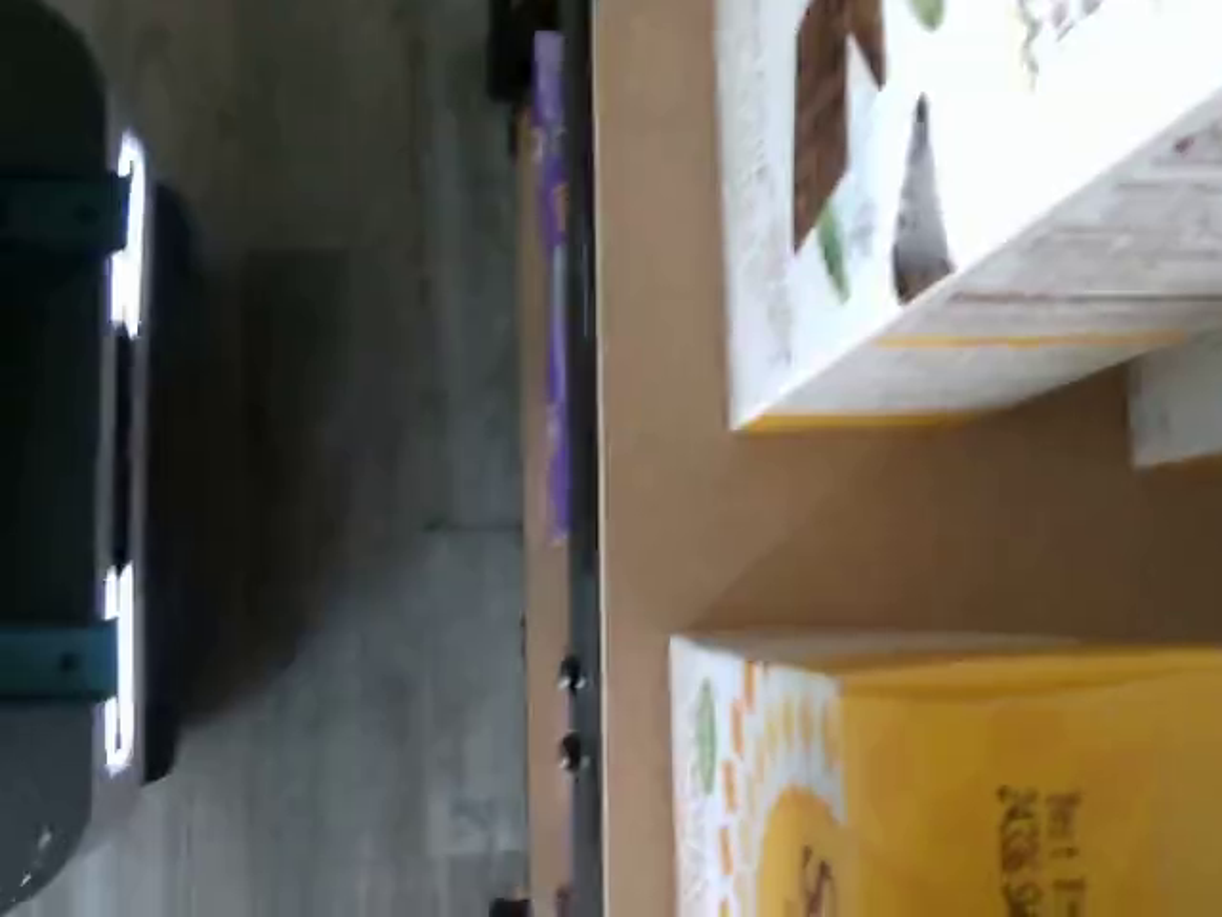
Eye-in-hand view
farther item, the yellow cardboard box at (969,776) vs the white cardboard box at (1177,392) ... The white cardboard box.
